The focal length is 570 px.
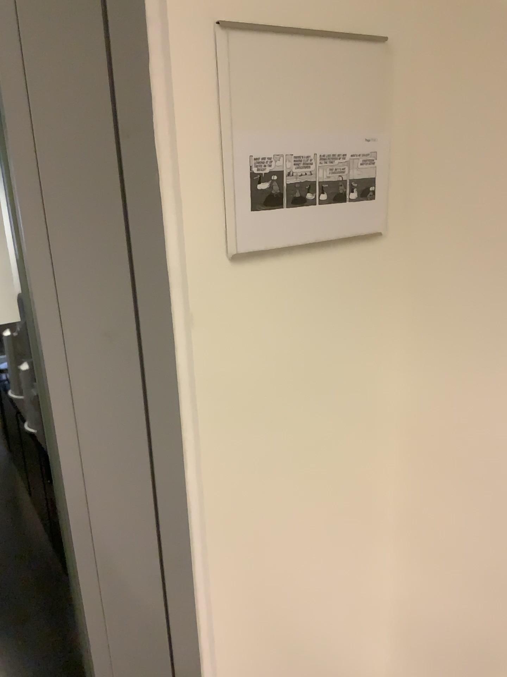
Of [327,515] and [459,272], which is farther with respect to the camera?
[327,515]

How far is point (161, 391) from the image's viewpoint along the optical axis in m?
0.60

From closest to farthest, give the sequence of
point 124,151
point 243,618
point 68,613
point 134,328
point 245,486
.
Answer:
point 124,151
point 134,328
point 245,486
point 243,618
point 68,613

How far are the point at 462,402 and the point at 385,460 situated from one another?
0.53 feet

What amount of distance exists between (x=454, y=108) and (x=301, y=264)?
233 millimetres

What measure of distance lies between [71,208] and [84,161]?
0.04 meters

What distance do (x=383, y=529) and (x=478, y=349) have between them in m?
0.33

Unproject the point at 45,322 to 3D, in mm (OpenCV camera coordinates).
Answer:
(-195, -8, 533)

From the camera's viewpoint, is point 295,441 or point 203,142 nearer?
point 203,142

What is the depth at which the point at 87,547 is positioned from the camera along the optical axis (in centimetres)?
60

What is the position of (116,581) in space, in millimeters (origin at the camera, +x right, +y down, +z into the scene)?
(-151, 278, 629)

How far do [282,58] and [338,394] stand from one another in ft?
1.28

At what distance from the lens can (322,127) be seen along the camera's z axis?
0.60 meters

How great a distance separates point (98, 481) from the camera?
58 centimetres

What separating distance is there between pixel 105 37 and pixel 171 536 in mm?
520

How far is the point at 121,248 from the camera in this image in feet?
1.77

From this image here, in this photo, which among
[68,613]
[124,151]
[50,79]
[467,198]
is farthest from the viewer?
[68,613]

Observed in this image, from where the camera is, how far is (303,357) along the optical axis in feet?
2.20

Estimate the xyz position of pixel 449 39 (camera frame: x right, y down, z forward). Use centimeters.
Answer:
(21, -31, 60)

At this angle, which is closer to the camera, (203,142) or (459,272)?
(203,142)

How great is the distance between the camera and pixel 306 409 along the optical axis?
69 cm

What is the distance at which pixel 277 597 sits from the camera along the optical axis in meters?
0.75

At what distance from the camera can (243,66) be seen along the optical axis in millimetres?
539
